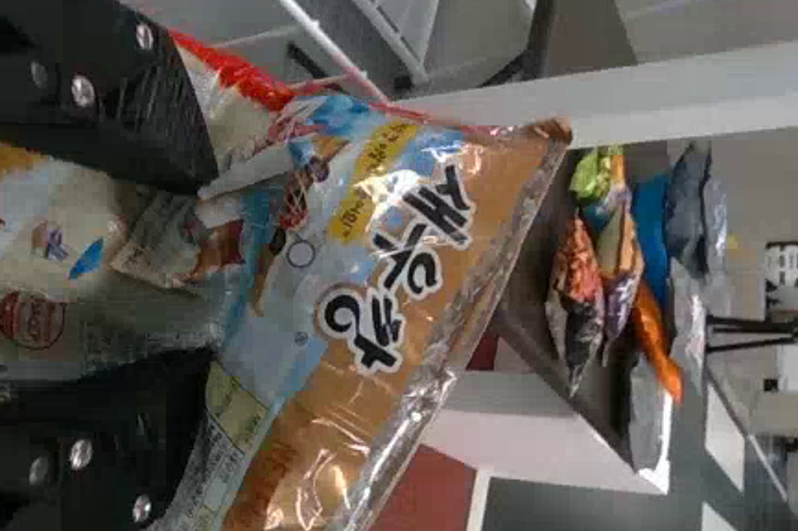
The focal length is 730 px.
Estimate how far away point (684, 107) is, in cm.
17.4
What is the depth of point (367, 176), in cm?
13.3
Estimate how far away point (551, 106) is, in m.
0.189
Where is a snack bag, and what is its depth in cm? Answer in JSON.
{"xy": [574, 295], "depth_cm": 99.7}
